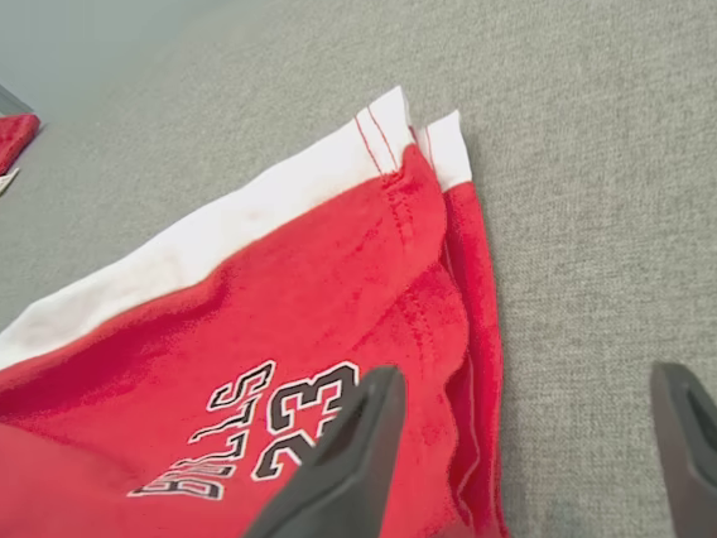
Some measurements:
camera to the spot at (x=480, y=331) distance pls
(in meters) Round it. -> About 0.16 m from the camera.
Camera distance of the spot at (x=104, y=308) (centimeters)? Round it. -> Roughly 24 cm from the viewpoint.
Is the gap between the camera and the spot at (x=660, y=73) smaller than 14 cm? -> No.
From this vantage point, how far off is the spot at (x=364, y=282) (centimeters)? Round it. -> I'd say 19 cm.
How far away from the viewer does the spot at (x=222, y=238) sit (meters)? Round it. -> Depth: 0.22 m.
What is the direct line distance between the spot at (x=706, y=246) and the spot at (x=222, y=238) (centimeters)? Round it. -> That's roughly 15 cm.
